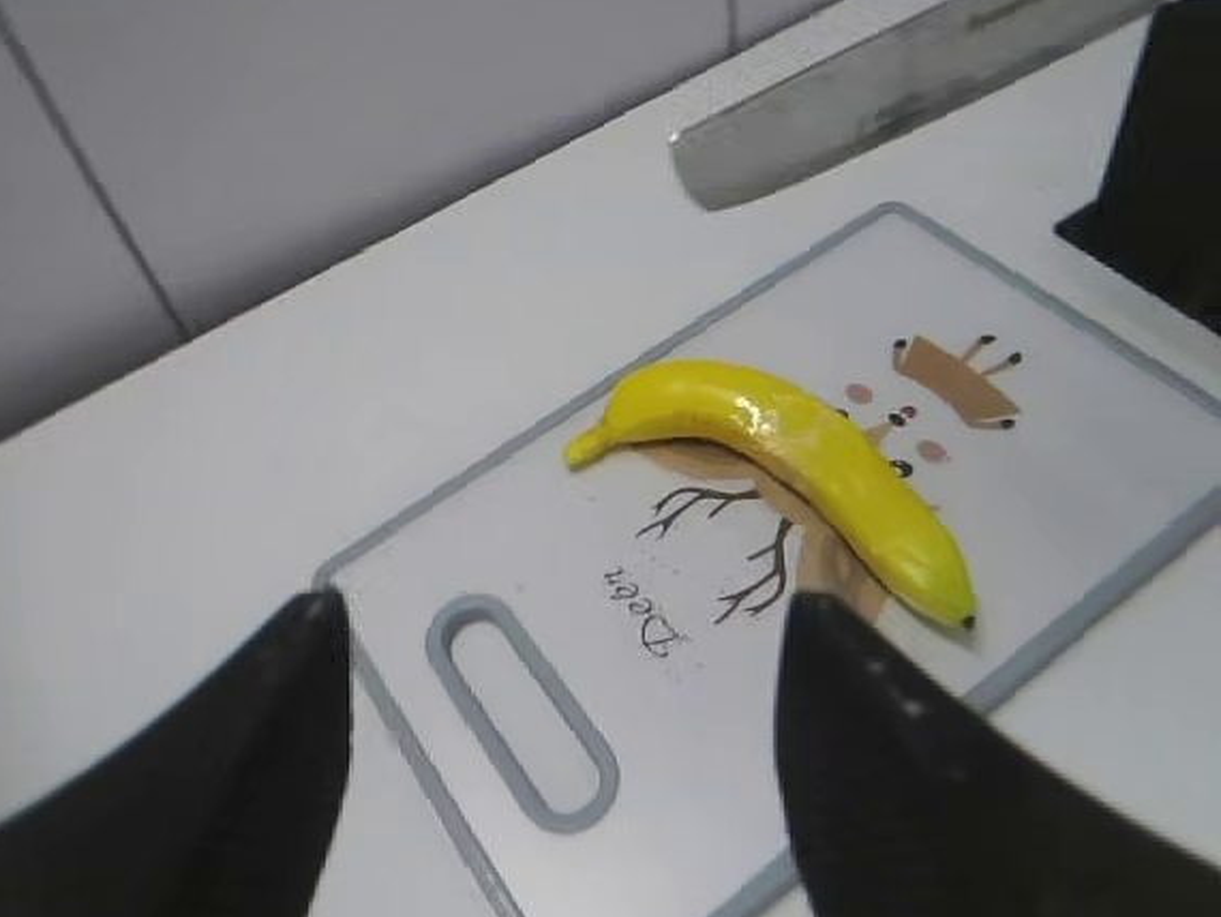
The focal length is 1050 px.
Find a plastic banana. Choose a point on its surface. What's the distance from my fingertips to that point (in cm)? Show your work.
Where the fingertips would meet: pixel (560, 675), depth ≈ 12.0 cm
Plastic banana: pixel (746, 410), depth ≈ 46.8 cm
Forward = object depth − fingertip depth = 46.8 − 12.0 = 34.8 cm
Right of the fingertips ≈ 8.9 cm
Down from the fingertips ≈ -2.4 cm
Straight-line distance = √(forward² + right² + down²) = √(34.8² + 8.9² + (-2.4)²) = 36.0 cm
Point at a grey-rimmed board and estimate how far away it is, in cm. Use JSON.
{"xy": [1076, 502], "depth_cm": 44.7}
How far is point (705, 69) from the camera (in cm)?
71.2
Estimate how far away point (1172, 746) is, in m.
0.381
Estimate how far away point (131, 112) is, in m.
0.542
